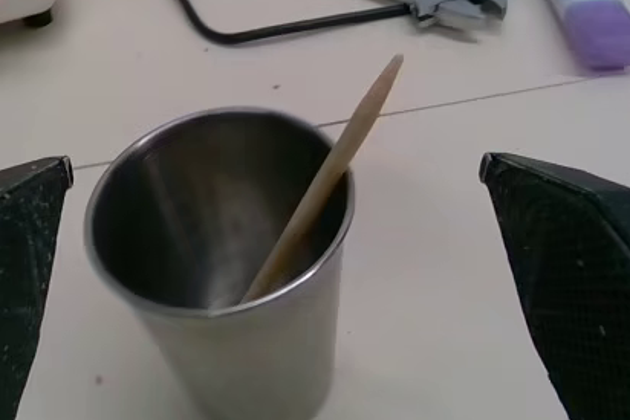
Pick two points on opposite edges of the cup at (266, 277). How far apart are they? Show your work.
Real size ~ 9.0 cm
Endpoints: (156, 130), (334, 368)
Apparent size = sqrt((334 - 156)**2 + (368 - 130)**2) = 297 px
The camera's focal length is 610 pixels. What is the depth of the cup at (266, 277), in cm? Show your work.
Distance from the camera = focal length * real size / apparent size = 610 * 9.0 / 297 = 18.5 cm
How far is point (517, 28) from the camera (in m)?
0.326
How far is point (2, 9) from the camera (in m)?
0.348
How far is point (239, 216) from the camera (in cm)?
19.0
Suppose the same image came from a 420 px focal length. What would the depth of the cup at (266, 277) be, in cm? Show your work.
Distance from the camera = focal length * real size / apparent size = 420 * 9.0 / 297 = 12.7 cm
